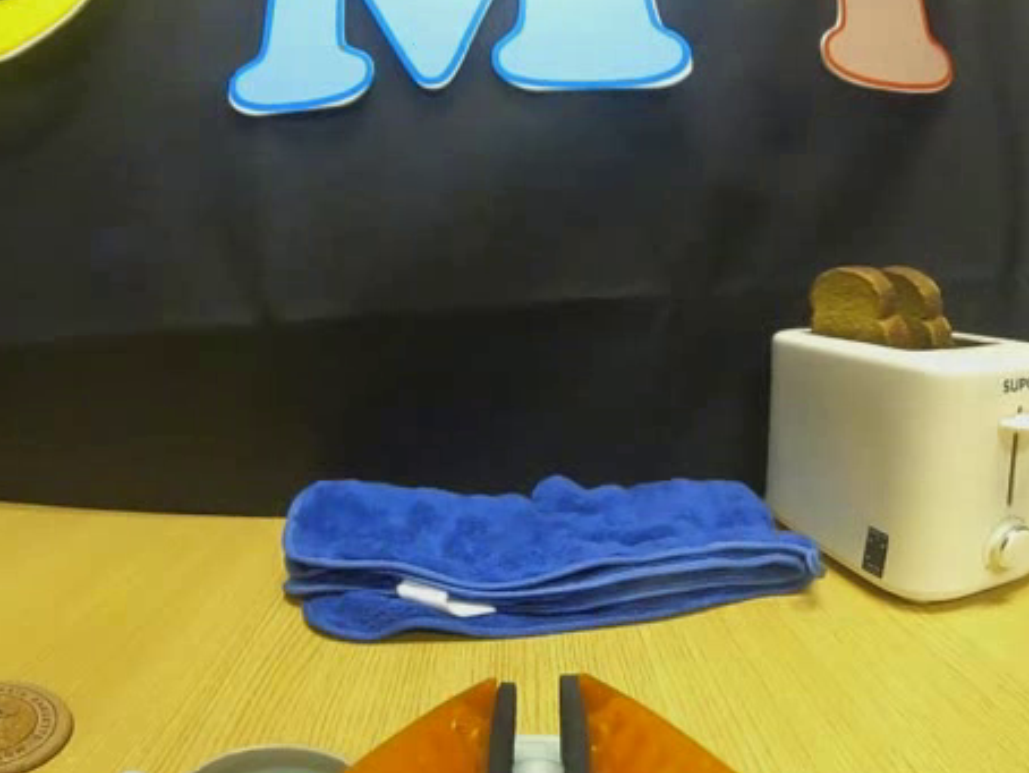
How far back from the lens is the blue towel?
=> Approximately 42.6cm.
